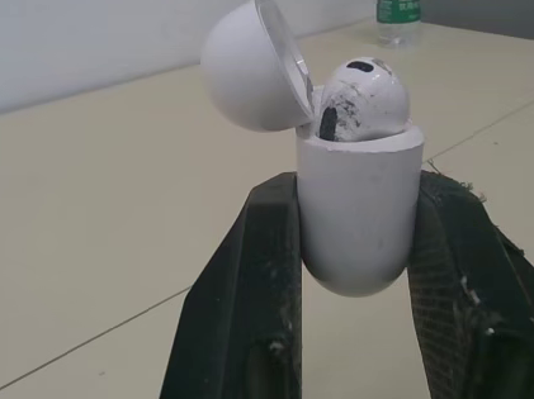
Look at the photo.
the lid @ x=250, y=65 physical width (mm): 15
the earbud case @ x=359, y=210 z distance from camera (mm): 76
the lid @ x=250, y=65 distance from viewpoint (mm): 72
